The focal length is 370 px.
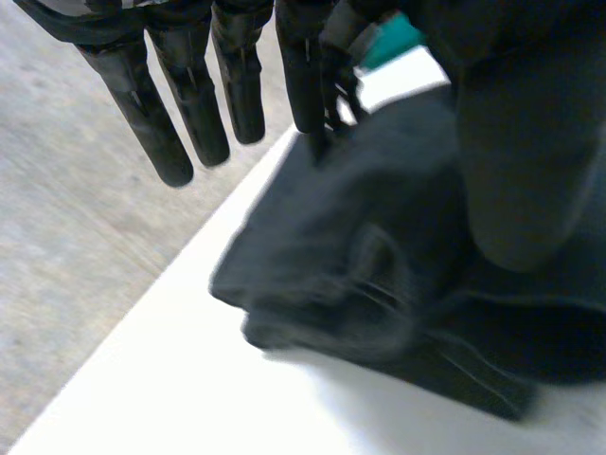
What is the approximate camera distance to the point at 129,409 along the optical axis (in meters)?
0.356

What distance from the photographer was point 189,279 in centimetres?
53.0

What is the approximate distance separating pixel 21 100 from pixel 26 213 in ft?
0.590

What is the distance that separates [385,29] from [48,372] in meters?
0.759

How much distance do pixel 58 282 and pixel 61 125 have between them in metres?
0.257

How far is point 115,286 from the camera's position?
0.642m

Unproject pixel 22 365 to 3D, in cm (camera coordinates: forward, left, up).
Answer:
(56.4, 43.1, -20.6)

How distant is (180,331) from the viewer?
41.0cm

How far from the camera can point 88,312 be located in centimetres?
61.6

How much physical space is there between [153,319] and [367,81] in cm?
50.7

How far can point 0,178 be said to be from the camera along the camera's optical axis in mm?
561

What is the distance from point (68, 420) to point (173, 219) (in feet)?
1.176

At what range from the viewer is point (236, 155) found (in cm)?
78.2

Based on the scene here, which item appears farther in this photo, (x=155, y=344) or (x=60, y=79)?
(x=60, y=79)

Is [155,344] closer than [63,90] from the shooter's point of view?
Yes

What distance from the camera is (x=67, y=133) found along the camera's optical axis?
24.15 inches

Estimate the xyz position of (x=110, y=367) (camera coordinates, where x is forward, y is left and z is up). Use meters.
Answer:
(0.496, 0.260, -0.184)

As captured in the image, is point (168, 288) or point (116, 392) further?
point (168, 288)

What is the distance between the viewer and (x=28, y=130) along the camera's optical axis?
584 mm

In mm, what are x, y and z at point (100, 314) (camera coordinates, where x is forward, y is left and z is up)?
(627, 345, -142)

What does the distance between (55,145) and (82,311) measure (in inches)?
10.87
